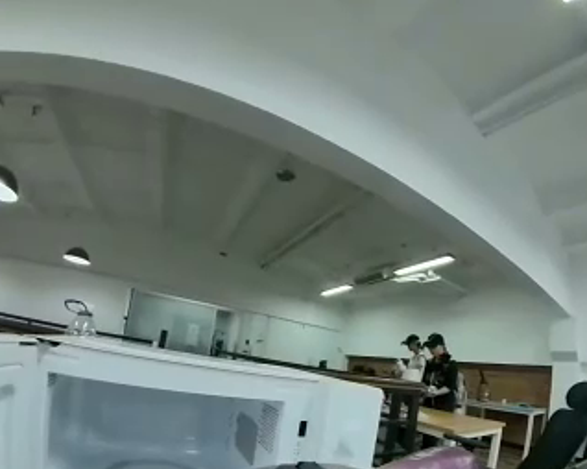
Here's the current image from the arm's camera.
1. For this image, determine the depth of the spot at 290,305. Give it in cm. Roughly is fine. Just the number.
572
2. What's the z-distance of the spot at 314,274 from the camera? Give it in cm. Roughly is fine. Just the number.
604
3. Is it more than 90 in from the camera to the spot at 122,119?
Yes.
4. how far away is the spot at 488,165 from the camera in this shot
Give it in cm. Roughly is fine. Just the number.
250
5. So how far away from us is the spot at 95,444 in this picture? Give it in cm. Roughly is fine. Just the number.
34
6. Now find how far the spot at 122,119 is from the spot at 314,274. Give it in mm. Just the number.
4468
